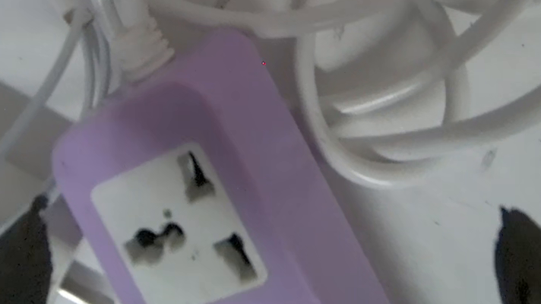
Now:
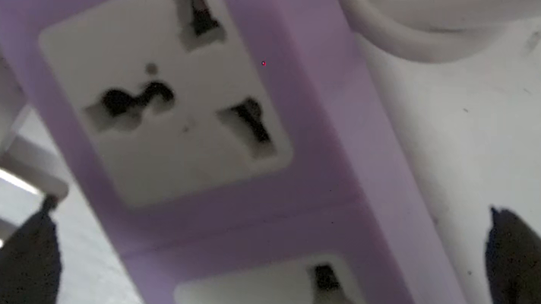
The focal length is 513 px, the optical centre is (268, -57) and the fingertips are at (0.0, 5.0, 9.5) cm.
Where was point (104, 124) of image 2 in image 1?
[137, 254]
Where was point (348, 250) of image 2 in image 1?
out of view
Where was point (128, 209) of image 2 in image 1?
out of view
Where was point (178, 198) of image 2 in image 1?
out of view
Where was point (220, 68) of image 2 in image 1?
[213, 213]
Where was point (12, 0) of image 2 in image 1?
[74, 167]
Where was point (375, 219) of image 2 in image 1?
out of view
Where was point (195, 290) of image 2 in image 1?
out of view
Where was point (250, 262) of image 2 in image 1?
out of view
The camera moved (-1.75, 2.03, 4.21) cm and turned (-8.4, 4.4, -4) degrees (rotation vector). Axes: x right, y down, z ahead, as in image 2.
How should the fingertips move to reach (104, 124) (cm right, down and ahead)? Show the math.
In image 1: (137, 254)
Lens distortion: small, but non-square pixels can throw off triangulation
Depth ≈ 8.6 cm
Right of the camera ≈ -2.8 cm
Down from the camera ≈ 2.9 cm
From the fingertips = (right, down, depth) − fingertips = (-2.8, 2.9, 8.6) − (0.0, 5.0, 9.5) = (-2.8, -2.1, -0.9) cm
Would closing now pinch that exact spot? no
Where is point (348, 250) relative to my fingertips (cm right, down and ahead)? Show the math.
In image 1: out of view, so can't triangulate
Depth ≈ 8.3 cm
Right of the camera ≈ 1.3 cm
Down from the camera ≈ 4.7 cm
From the fingertips = (right, down, depth) − fingertips = (1.3, 4.7, 8.3) − (0.0, 5.0, 9.5) = (1.3, -0.3, -1.2) cm
Would closing now pinch that exact spot? yes
